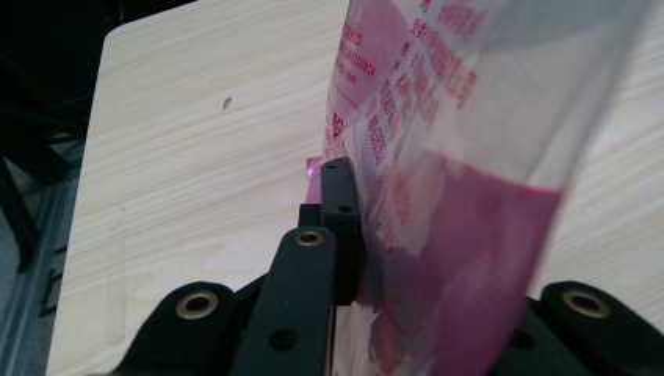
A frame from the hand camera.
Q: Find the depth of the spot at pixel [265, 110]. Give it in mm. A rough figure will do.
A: about 246 mm
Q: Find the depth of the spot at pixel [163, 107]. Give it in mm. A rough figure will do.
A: about 270 mm
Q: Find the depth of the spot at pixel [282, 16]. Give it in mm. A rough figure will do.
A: about 332 mm
